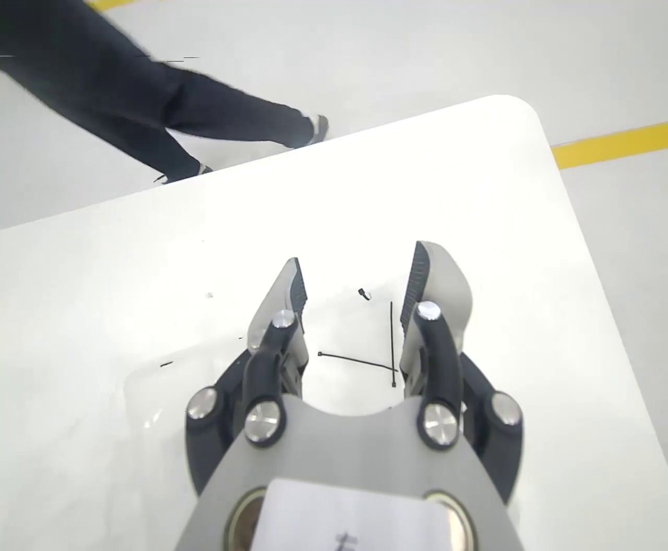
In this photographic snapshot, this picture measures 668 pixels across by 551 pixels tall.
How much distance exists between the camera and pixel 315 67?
1.14 meters

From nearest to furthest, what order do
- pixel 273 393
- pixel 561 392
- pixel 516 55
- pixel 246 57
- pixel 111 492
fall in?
1. pixel 273 393
2. pixel 561 392
3. pixel 111 492
4. pixel 516 55
5. pixel 246 57

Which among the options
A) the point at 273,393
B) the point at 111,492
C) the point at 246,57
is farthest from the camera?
the point at 246,57

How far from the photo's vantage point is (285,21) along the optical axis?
119.8 centimetres

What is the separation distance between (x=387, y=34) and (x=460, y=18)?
0.33 meters

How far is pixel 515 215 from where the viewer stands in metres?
0.28

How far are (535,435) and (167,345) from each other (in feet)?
1.51

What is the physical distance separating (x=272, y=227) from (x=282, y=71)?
4.092 ft

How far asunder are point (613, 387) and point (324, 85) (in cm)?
137.6

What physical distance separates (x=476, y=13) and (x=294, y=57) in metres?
0.87

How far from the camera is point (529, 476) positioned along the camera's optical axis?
0.792 feet

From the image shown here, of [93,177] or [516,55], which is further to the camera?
[93,177]

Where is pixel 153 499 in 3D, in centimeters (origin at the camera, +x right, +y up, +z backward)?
(-25.2, -30.4, -29.0)

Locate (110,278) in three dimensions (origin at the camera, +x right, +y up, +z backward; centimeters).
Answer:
(-36.5, -3.1, -34.9)

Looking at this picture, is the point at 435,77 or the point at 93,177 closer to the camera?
the point at 435,77

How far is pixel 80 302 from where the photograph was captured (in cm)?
34.9

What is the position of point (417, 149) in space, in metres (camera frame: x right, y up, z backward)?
(0.085, 0.145, -0.311)

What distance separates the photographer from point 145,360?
32.1cm

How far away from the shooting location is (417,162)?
30.9 cm

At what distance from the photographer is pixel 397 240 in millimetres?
297

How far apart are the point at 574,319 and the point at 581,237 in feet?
0.31

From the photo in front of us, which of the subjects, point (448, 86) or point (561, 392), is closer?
point (561, 392)

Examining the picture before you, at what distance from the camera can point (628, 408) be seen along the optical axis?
0.781ft
